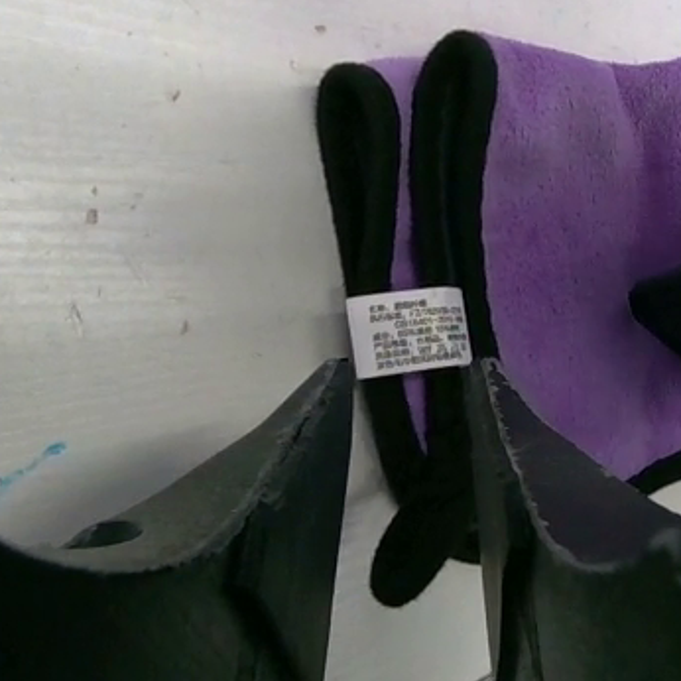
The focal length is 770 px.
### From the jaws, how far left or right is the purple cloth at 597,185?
right 5.5 centimetres

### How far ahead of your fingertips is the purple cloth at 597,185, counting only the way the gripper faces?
10.0 centimetres

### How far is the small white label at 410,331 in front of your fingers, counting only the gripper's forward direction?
3.4 centimetres

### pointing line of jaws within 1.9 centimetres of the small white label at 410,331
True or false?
false

